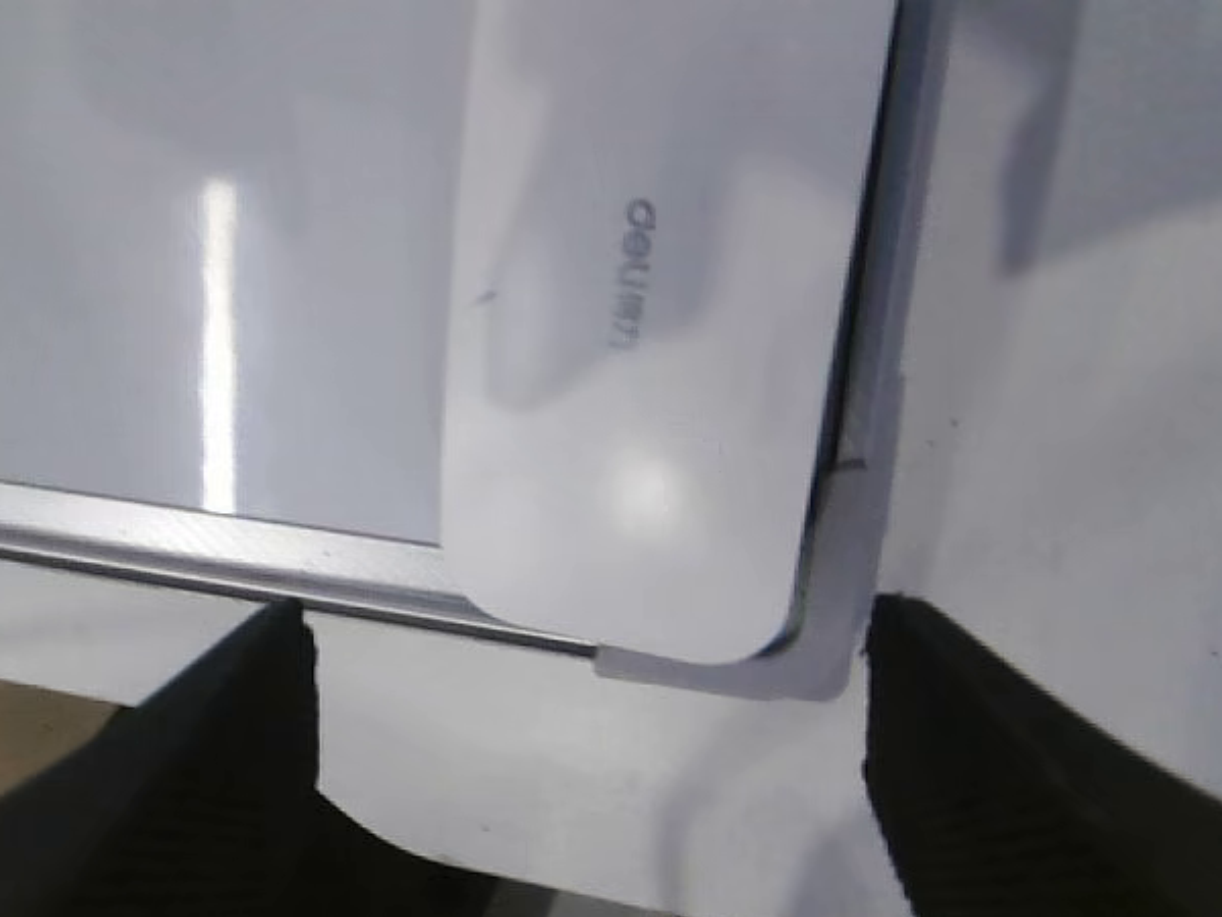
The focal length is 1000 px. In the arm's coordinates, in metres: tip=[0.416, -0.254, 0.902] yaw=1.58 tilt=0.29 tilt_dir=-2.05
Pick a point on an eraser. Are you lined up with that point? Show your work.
Eraser: at (652, 306)
Spot straight below the gripper: (652, 522)
Gap right in the picture ≈ -0.001 m
Gap up in the picture ≈ 0.036 m
Picture right, in the arm's axes = (cos(yaw), sin(yaw)) = (cos(1.58), sin(1.58)) = (-0.009, 1.000)
Picture up, in the arm's axes = (-sin(yaw), cos(yaw)) = (-1.000, -0.009)
Move = gap right × picture right + gap up × picture up = -0.001 × (-0.009, 1.000) + 0.036 × (-1.000, -0.009) = (-0.036, -0.001) m
Target = tip + move = (0.416, -0.254) + (-0.036, -0.001) = (0.380, -0.255) m
Length of the move = √((-0.036)² + (-0.001)²) = 0.036 m
Lined up (within 0.02 m)? 0.036 ≥ 0.02, so no
